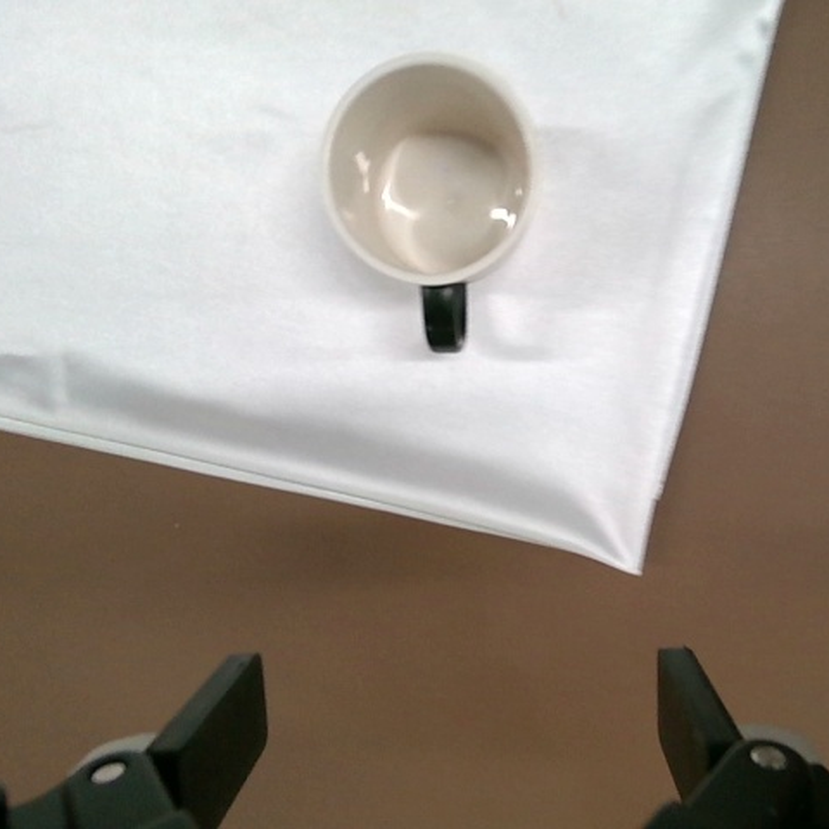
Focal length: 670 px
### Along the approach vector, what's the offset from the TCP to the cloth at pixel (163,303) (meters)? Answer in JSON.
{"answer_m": 0.226}

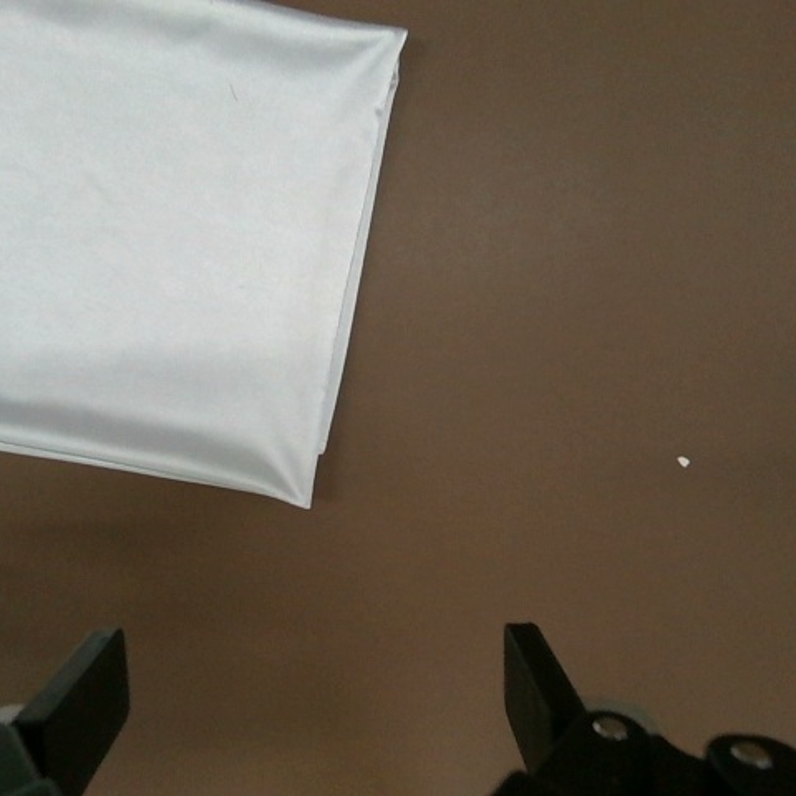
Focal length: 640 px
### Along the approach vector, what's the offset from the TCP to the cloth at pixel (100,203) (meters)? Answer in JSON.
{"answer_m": 0.320}

